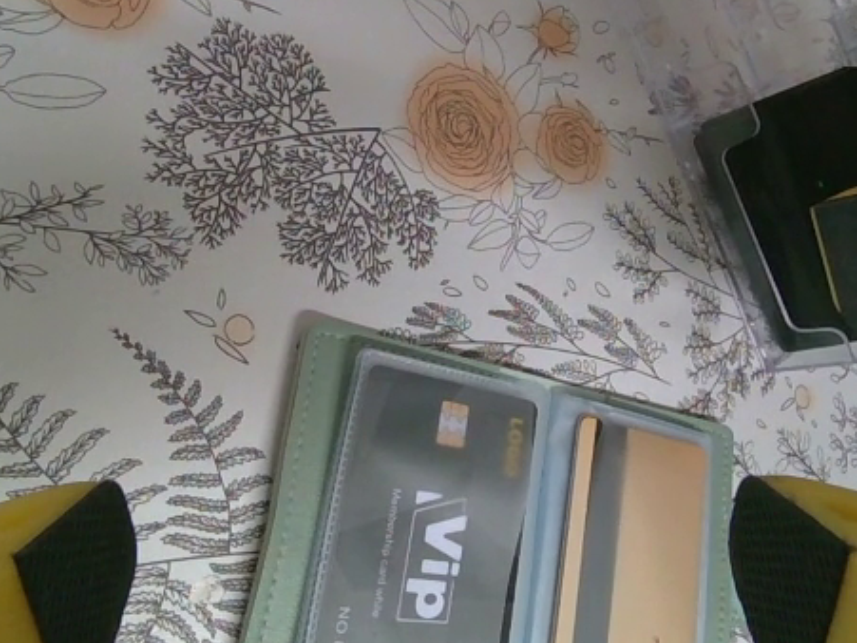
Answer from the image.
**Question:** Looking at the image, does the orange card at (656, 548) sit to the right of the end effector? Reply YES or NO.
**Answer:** YES

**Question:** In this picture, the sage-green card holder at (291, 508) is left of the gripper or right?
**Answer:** Left

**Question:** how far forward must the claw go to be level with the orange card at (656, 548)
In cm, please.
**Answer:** 8.7 centimeters

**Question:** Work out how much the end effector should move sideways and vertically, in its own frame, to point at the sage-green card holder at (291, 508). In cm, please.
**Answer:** 3.1 centimeters to the left and 5.8 centimeters down

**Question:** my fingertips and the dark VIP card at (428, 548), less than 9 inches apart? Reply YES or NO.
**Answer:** YES

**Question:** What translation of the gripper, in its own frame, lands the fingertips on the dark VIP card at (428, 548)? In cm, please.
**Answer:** 0.1 centimeters to the right, 7.6 centimeters down and 6.2 centimeters forward

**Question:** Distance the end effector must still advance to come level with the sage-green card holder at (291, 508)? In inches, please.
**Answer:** 2.3 inches

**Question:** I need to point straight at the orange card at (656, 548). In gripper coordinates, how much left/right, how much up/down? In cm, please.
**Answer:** 6.9 centimeters to the right and 10.5 centimeters down

